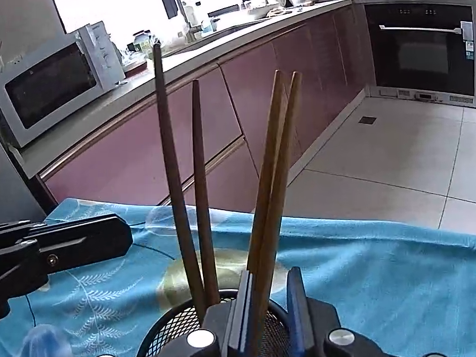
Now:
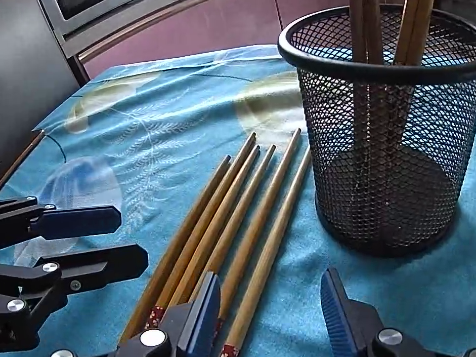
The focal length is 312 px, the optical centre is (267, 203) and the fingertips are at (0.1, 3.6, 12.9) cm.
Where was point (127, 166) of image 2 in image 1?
[81, 350]
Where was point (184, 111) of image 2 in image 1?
[120, 294]
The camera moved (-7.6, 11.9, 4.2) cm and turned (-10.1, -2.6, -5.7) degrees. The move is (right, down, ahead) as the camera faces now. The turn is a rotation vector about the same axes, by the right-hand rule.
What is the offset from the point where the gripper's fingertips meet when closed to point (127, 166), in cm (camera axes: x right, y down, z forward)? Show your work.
Match in image 1: (81, 350)
Lens distortion: too large to triangulate
Depth: about 25.0 cm
Right of the camera: about -12.2 cm
Down from the camera: about -3.2 cm
From the fingertips = (right, down, depth) - fingertips = (-12.2, -3.2, 25.0) - (0.1, 3.6, 12.9) = (-12.3, -6.8, 12.1) cm
Between the fingers? no
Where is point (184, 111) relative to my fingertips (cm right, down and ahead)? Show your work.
Match in image 1: (120, 294)
Lens distortion: too large to triangulate
Depth: about 28.7 cm
Right of the camera: about -8.1 cm
Down from the camera: about -9.1 cm
From the fingertips = (right, down, depth) - fingertips = (-8.1, -9.1, 28.7) - (0.1, 3.6, 12.9) = (-8.2, -12.7, 15.8) cm
Between the fingers? no
